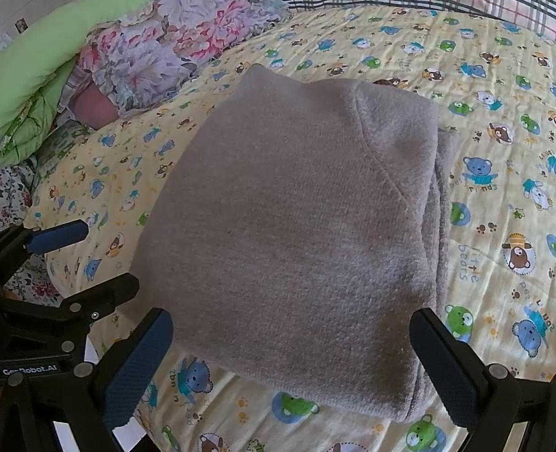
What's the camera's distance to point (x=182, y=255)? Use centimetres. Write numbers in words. eighteen centimetres
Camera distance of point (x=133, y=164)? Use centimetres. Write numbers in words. thirty-nine centimetres
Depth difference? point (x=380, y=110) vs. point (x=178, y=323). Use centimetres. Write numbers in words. four centimetres
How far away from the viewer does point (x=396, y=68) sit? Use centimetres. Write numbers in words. thirty centimetres
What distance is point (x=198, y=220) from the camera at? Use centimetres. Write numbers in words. nineteen centimetres
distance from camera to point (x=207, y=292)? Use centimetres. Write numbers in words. seventeen centimetres
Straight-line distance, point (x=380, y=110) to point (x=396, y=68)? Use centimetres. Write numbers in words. sixteen centimetres
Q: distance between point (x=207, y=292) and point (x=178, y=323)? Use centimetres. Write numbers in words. three centimetres
